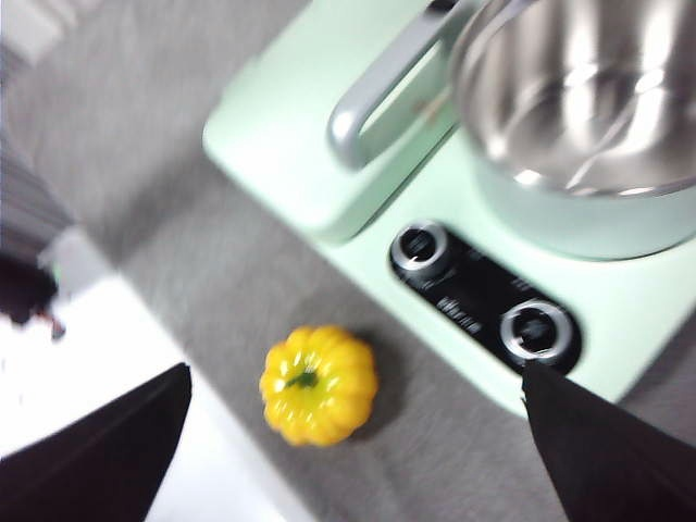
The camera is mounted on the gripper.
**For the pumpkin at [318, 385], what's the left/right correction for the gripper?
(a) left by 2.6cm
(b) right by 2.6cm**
(a)

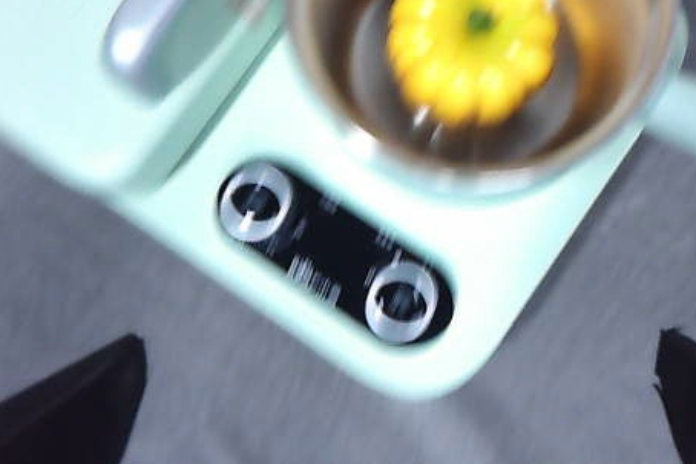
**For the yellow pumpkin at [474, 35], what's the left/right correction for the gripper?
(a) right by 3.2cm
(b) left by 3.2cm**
(a)

